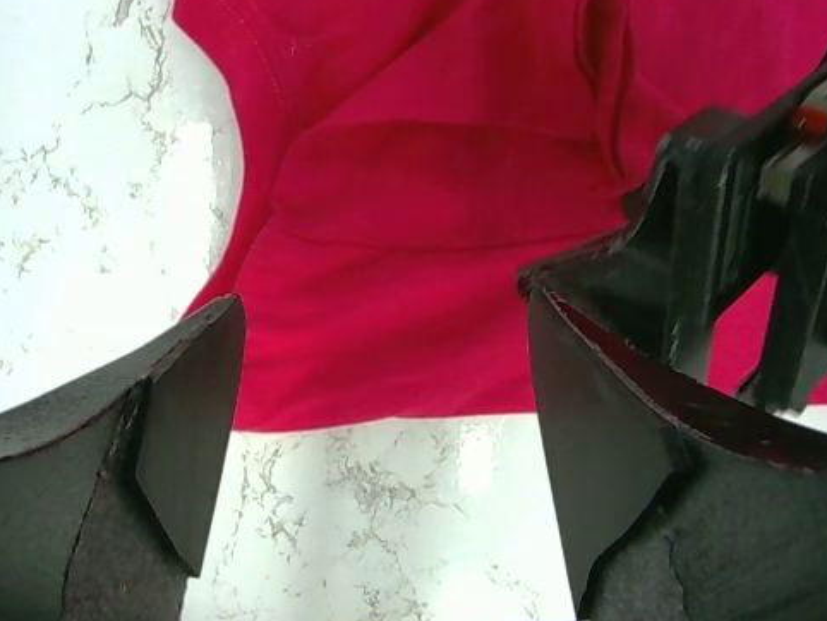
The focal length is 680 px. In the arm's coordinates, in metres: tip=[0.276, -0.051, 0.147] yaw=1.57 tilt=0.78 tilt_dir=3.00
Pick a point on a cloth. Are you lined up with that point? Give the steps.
Cloth: pixel (458, 16)
Where the gripper would land if lowered straight down: (344, 237)
Offset right in the image ≈ 0.046 m
Offset up in the image ≈ 0.088 m
Image right, in the arm's axes = (cos(yaw), sin(yaw)) = (cos(1.57), sin(1.57)) = (0.001, 1.000)
Image up, in the arm's axes = (-sin(yaw), cos(yaw)) = (-1.000, 0.001)
Move = offset right * image right + offset up * image up = 0.046 * (0.001, 1.000) + 0.088 * (-1.000, 0.001) = (-0.088, 0.046) m
Target = tip + move = (0.276, -0.051) + (-0.088, 0.046) = (0.188, -0.005) m
Distance to move = sqrt((-0.088)^2 + 0.046^2) = 0.099 m
Lined up (within 0.02 m)? 0.099 >= 0.02, so no
